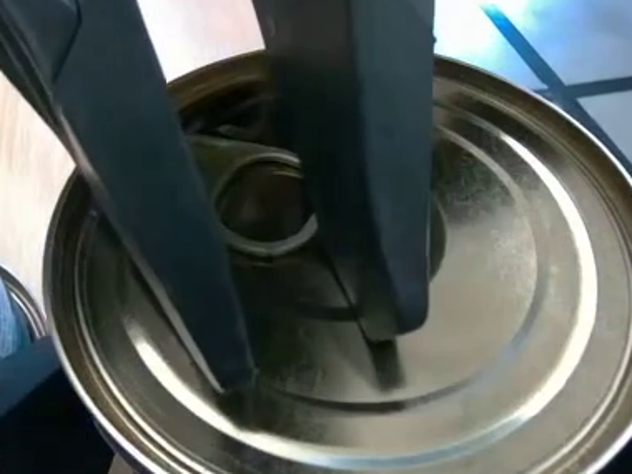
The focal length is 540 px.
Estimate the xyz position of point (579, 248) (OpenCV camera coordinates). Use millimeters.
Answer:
(40, 2, 84)

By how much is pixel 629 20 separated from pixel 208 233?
2.502 metres

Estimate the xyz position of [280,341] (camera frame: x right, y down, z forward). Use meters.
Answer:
(-0.005, 0.014, 0.074)

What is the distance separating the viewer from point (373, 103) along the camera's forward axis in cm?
6.9

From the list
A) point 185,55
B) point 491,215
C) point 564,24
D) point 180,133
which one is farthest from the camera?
point 564,24

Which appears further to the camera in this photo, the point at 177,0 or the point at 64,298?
the point at 177,0

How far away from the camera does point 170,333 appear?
0.245ft

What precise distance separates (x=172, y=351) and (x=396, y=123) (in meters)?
0.043

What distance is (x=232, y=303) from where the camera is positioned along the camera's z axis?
0.066 m

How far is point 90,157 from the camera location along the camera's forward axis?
0.059 meters

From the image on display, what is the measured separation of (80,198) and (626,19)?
250.0 centimetres

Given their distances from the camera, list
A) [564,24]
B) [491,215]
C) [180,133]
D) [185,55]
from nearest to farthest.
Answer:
[180,133] < [491,215] < [185,55] < [564,24]

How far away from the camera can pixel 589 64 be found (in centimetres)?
192.5

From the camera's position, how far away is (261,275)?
0.263 feet

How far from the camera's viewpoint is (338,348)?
0.075 meters

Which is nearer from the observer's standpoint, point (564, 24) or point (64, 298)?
point (64, 298)

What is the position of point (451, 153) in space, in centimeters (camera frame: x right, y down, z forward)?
(2.3, -1.4, 9.4)

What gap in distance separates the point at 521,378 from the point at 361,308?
0.023 meters

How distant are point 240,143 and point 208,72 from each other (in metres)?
0.016

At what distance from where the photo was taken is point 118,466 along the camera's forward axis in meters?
0.141

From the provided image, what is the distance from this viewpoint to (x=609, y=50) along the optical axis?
1.977 m

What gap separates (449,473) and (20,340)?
90 millimetres
